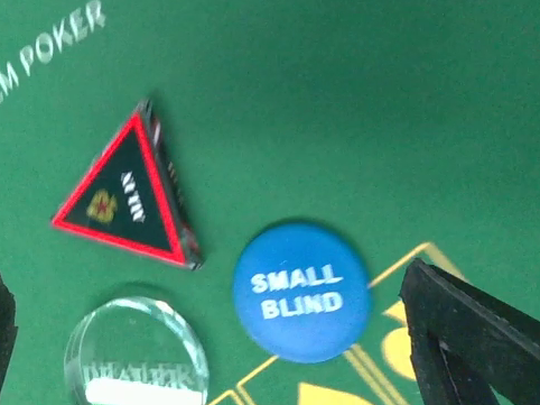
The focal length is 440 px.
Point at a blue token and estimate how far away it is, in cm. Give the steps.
Pixel: (300, 291)
Edges: (251, 242), (352, 343)
Size in the image = sqrt((352 - 251)^2 + (343 - 242)^2) = 143 px
Actual size: about 4.8 cm
Distance = focal length * actual size / size in the image = 440 * 4.8 / 143 = 14.8 cm
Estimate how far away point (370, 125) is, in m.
0.151
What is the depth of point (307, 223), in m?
0.157
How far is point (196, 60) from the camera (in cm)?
17.2
